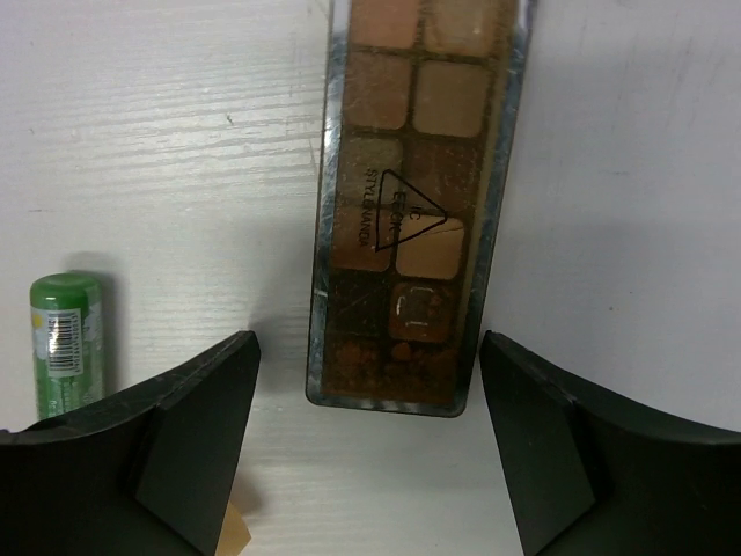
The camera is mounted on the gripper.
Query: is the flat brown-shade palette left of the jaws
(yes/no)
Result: no
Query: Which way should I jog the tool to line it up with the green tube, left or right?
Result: Should be left.
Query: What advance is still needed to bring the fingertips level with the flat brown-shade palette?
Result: 0.7 inches.
